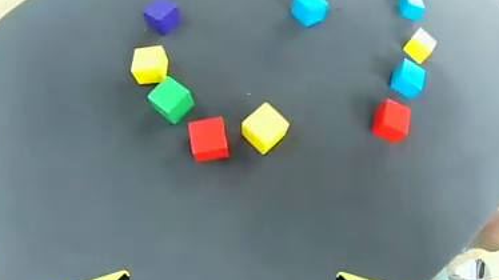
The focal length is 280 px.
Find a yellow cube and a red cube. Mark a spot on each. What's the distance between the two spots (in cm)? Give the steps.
Yellow cube: pixel (264, 127), depth: about 24.0 cm
Red cube: pixel (208, 140), depth: about 24.0 cm
Gap across the image: about 5.0 cm
Depth gap = 24.0 - 24.0 = 0.0 cm
Straight-line distance = sqrt(gap across the image^2 + depth gap^2) = sqrt(5.0^2 + 0.0^2) = 5.0 cm
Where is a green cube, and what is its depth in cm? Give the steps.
Location: (172, 100)
Edge pixels: (160, 111), (184, 86)
Size in the image = sqrt((184 - 160)^2 + (111 - 86)^2) = 35 px
Real size: about 3.2 cm
Depth = focal length * real size / size in the image = 280 * 3.2 / 35 = 25.6 cm
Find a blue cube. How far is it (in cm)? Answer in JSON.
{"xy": [308, 8], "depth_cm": 27.3}
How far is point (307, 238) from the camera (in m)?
0.248
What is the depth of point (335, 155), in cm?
26.3
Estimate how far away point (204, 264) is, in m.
0.246
